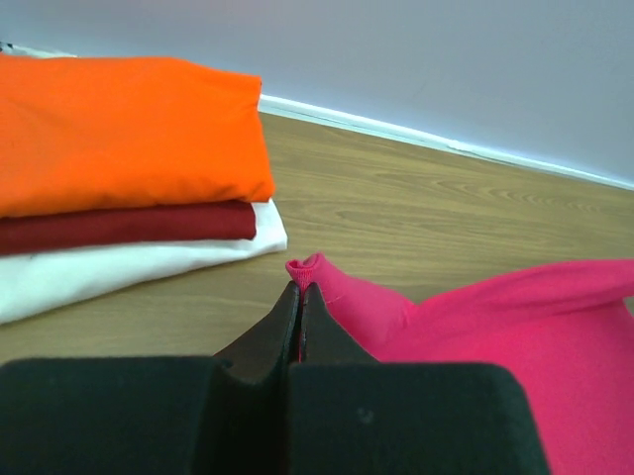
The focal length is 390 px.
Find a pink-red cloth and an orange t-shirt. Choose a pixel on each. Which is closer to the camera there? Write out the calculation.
Pink-red cloth: at (223, 220), depth ≈ 33.7 cm
Orange t-shirt: at (102, 133), depth ≈ 30.6 cm
Comparison: 30.6 < 33.7
Closer to the camera: orange t-shirt
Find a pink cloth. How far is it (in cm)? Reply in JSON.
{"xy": [556, 324], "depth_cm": 47.2}
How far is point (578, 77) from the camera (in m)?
0.521
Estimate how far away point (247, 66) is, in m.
0.478
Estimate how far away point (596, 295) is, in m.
0.495
